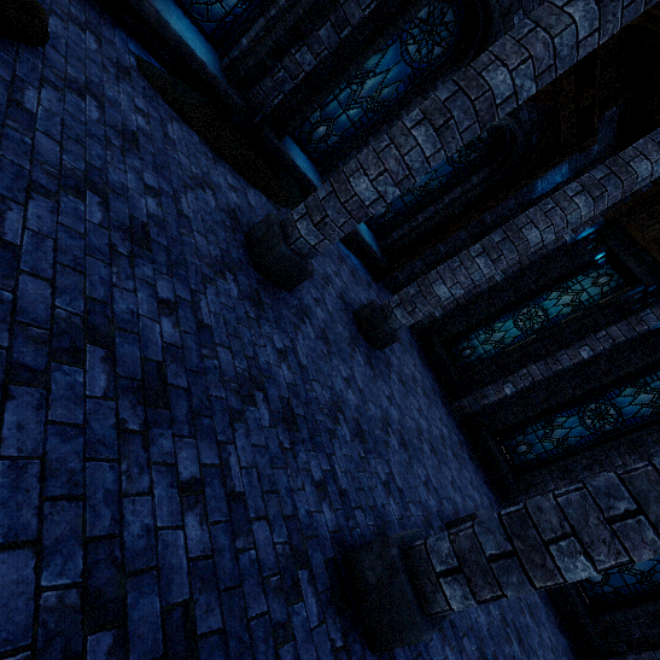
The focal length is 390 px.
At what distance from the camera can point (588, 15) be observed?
3746mm

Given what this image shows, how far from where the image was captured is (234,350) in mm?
3576

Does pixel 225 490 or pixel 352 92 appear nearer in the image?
pixel 225 490

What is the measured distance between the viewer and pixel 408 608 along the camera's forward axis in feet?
9.20

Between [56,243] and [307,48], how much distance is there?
583 cm

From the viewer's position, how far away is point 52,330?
2.17m

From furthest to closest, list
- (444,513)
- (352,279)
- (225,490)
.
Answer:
(352,279) > (444,513) > (225,490)

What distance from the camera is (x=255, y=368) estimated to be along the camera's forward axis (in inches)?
146

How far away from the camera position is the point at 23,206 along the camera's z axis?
8.12ft

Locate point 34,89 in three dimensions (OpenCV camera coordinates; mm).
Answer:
(-2445, -1973, 3218)

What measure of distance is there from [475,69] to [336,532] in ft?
15.6

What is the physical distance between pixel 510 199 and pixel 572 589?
983cm

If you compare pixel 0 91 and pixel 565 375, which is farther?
pixel 565 375

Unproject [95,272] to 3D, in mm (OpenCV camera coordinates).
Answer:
(-1644, -400, 2681)

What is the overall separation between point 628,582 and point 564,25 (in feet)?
33.7

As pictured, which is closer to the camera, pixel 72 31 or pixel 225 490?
pixel 225 490

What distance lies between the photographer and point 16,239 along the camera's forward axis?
2.30 metres

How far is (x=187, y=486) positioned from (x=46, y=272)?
1586 millimetres

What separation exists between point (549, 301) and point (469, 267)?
5548 millimetres

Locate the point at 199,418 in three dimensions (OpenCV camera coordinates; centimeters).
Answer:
(-95, 64, 274)

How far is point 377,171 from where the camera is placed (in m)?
4.43

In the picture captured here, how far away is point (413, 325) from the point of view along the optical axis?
483 inches

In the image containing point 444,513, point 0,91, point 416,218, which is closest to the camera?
point 0,91
